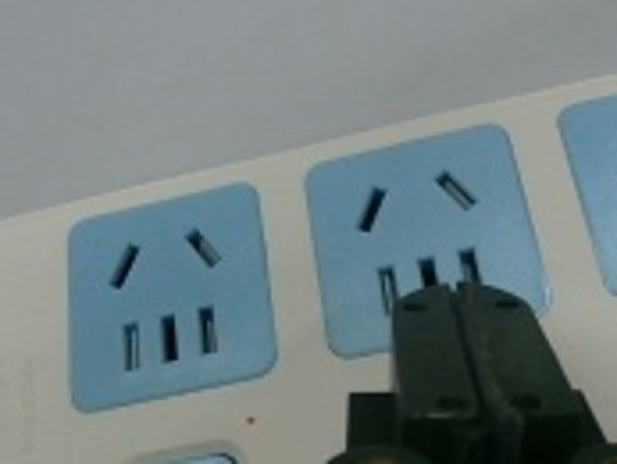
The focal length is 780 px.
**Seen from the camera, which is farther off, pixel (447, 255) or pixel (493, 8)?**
pixel (493, 8)

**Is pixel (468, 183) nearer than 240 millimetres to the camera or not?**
Yes.

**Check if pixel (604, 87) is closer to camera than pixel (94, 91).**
Yes.

